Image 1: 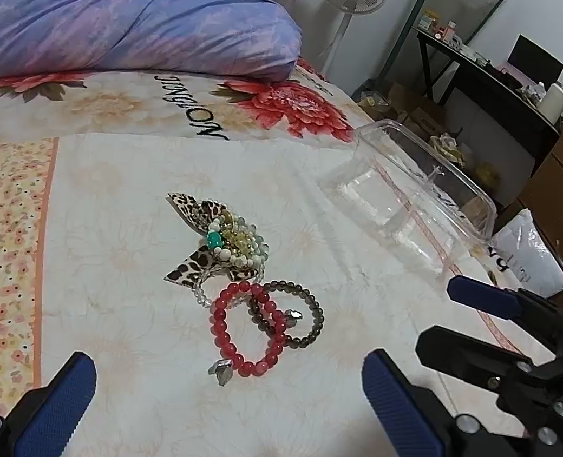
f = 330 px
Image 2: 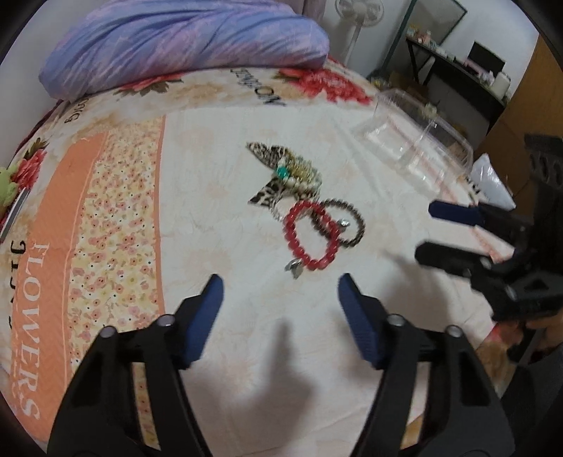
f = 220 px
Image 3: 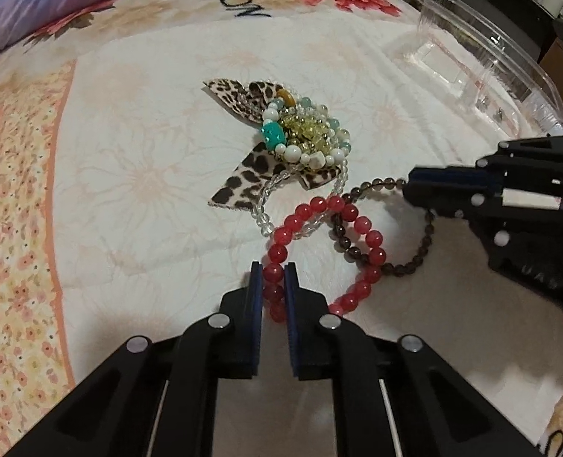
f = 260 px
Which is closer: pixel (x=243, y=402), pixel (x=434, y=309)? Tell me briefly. Pixel (x=243, y=402) is closer.
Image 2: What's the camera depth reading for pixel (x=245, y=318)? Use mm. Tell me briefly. Pixel (x=245, y=318) sits about 170 millimeters away.
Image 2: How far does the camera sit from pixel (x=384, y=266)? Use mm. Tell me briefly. About 218 millimeters from the camera.
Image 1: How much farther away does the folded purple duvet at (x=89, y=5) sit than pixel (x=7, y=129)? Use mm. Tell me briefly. Roughly 114 millimeters.
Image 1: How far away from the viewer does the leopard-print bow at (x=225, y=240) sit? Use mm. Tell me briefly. Somewhere near 286 millimeters.
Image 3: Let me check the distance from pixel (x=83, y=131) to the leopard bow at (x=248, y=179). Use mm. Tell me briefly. It's about 128 millimeters.
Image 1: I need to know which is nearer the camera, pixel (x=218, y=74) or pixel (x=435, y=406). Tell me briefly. Pixel (x=435, y=406), by the look of it.
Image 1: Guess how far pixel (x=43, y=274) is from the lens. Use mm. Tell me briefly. Roughly 206 millimeters.
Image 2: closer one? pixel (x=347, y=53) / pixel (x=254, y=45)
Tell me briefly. Pixel (x=254, y=45).
